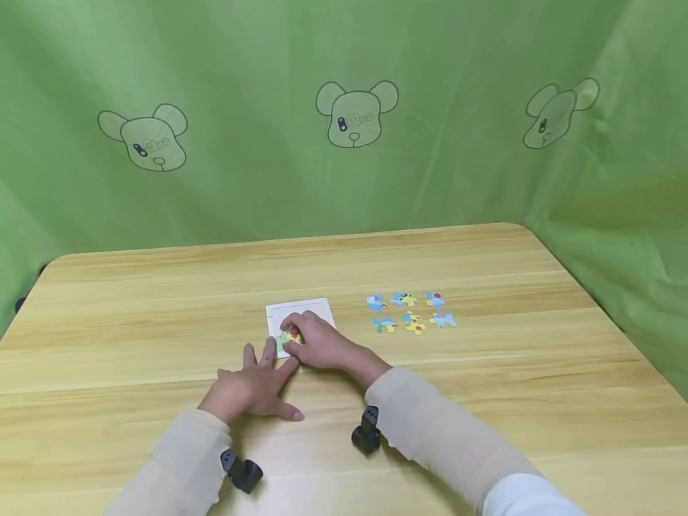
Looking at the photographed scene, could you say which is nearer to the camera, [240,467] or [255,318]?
[240,467]

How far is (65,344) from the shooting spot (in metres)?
0.49

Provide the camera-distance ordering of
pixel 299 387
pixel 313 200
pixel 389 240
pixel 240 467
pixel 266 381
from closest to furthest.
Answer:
pixel 240 467 → pixel 266 381 → pixel 299 387 → pixel 313 200 → pixel 389 240

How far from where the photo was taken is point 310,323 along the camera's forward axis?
1.631ft

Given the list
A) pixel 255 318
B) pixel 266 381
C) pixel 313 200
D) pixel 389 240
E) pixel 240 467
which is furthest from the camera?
pixel 389 240

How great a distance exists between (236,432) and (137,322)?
10.58 inches

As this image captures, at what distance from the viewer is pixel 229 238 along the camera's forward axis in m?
0.70

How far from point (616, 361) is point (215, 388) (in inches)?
23.05

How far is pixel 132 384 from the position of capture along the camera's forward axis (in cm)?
47.7

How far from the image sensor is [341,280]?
65.3cm

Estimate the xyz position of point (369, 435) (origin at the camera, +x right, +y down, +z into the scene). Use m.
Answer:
(0.028, 0.234, 0.422)

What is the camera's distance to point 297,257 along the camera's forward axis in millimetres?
688

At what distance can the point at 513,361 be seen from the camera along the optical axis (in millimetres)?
574

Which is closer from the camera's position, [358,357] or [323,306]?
[358,357]

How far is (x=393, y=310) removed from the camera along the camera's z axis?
24.15 inches

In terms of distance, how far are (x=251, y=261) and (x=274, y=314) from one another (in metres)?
0.15

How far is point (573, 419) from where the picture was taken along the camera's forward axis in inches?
19.75

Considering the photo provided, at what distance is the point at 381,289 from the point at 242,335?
0.26 metres

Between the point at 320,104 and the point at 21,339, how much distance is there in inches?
25.06

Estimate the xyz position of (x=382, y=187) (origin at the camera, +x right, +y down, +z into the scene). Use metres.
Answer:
(0.070, -0.146, 0.670)

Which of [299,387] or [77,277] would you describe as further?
[77,277]

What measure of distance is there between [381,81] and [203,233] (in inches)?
17.46

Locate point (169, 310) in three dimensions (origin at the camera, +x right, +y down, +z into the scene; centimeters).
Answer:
(-30.6, 10.3, 57.1)
